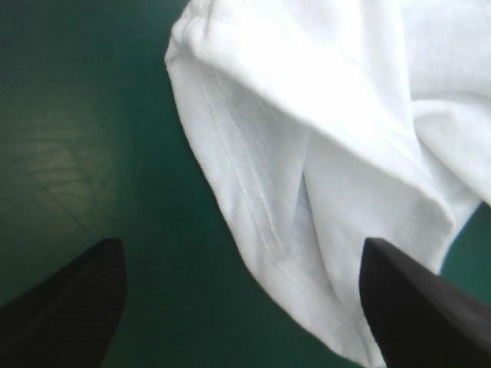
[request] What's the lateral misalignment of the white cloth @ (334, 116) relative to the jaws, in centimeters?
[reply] From here, 3.2 centimeters right.
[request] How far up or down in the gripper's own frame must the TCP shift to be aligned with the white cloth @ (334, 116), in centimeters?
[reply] Go 4.0 centimeters up.
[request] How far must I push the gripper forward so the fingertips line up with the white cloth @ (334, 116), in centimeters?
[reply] Around 3.2 centimeters forward.
